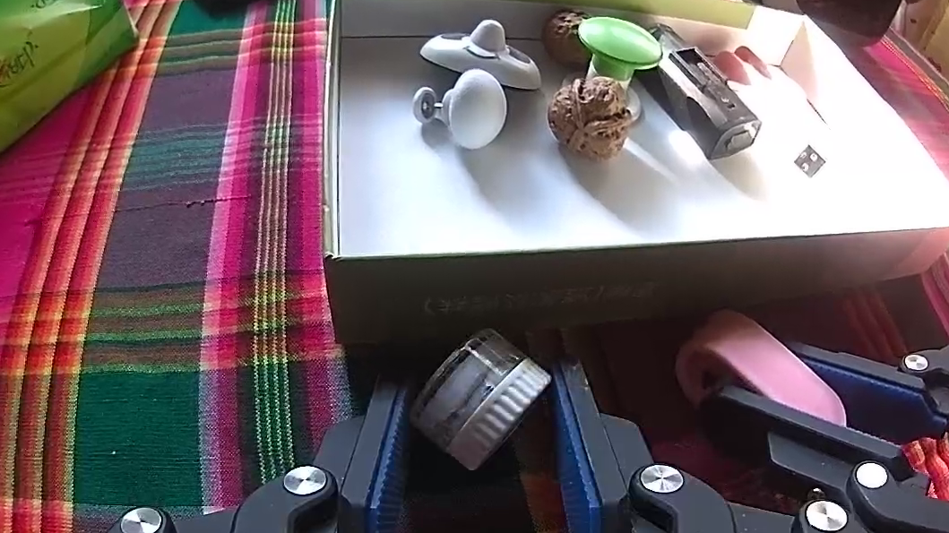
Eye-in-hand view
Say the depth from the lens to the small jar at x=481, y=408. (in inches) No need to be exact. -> Roughly 4 inches
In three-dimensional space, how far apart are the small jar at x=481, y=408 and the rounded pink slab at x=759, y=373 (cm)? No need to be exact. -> Roughly 7 centimetres
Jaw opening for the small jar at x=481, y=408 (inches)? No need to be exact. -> Roughly 1 inch
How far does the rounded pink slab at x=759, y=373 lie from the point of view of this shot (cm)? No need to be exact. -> Roughly 12 centimetres
